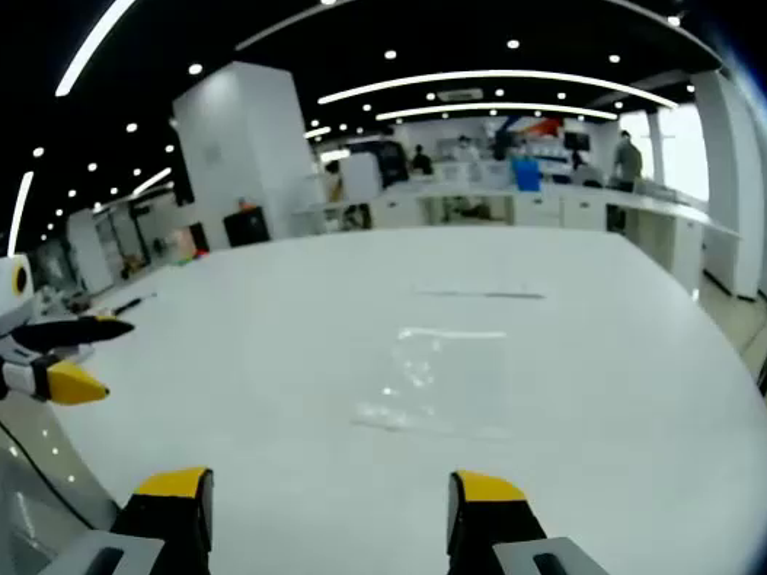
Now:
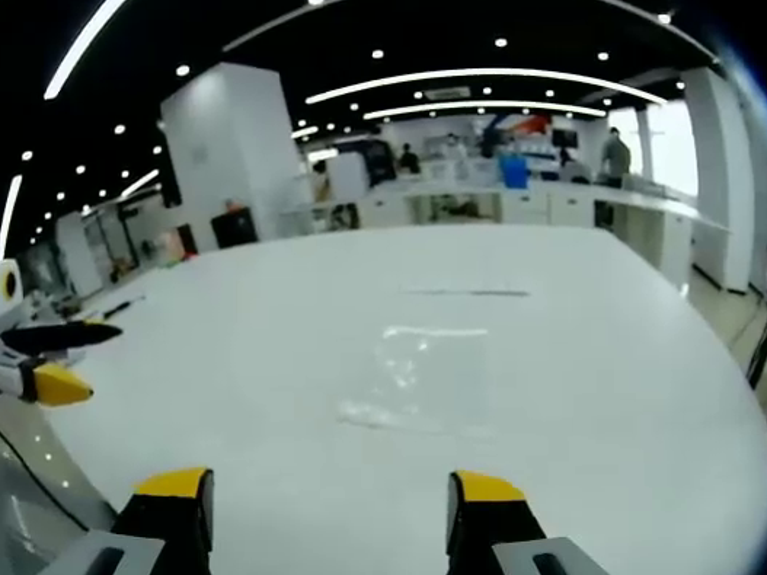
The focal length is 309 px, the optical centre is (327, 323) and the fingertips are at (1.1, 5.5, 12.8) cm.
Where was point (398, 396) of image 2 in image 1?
[411, 397]
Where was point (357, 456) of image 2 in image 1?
[369, 458]
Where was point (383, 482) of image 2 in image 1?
[395, 485]
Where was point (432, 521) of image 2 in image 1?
[435, 522]
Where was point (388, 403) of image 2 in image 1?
[401, 404]
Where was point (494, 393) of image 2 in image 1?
[507, 395]
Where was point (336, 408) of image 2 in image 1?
[352, 410]
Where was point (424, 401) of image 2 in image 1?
[437, 402]
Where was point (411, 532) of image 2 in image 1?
[414, 533]
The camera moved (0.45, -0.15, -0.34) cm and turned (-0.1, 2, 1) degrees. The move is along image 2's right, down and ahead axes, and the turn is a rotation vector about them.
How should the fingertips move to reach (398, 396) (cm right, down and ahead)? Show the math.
Match in image 1: (411, 397)
Lens distortion: small
With the camera's turn undone = (411, 397) rotated by (0.1, -2, -1) degrees = (401, 394)
Shift in x = 401 - 398 = 3 px, too small to triangulate
Depth ~ 35.1 cm
Right of the camera ~ 8.3 cm
Down from the camera ~ 8.7 cm
Offset = (right, down, depth) - fingertips = (8.3, 8.7, 35.1) - (1.1, 5.5, 12.8) = (7.2, 3.2, 22.3) cm
Between the fingers? no
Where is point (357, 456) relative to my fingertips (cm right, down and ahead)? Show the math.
Match in image 1: (369, 458)
Lens distortion: small
With the camera's turn undone = (369, 458) rotated by (0.1, -2, -1) degrees = (360, 456)
Shift in x = 360 - 357 = 3 px, too small to triangulate
Depth ~ 28.8 cm
Right of the camera ~ 2.9 cm
Down from the camera ~ 13.3 cm
Offset = (right, down, depth) - fingertips = (2.9, 13.3, 28.8) - (1.1, 5.5, 12.8) = (1.8, 7.8, 16.0) cm
Between the fingers? no
